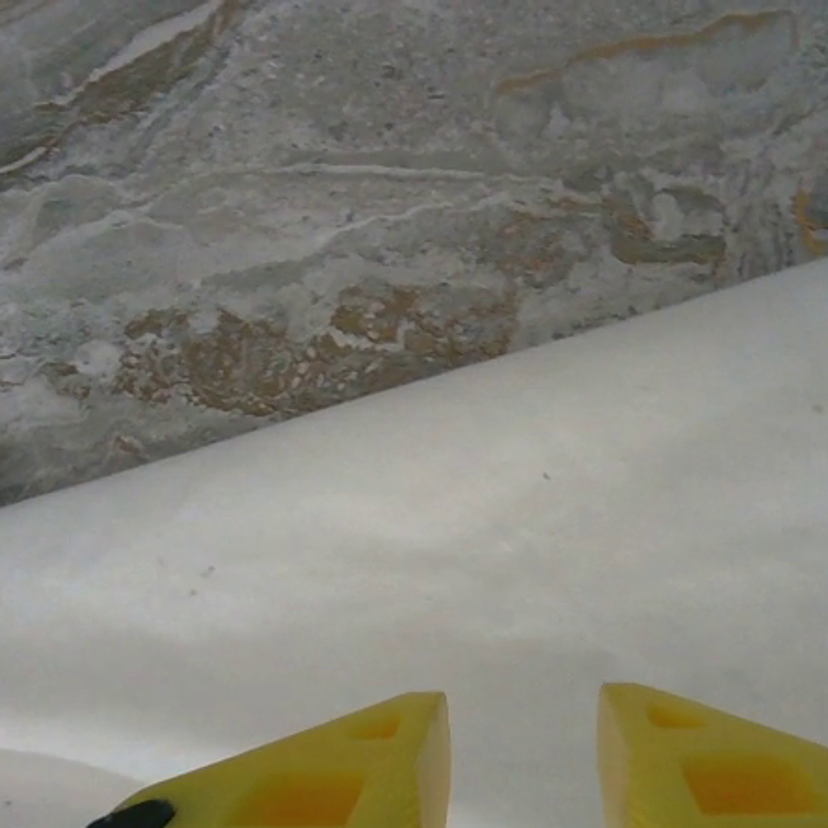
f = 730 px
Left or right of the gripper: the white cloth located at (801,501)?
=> Right
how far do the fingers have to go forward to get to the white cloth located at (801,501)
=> Approximately 6.6 cm
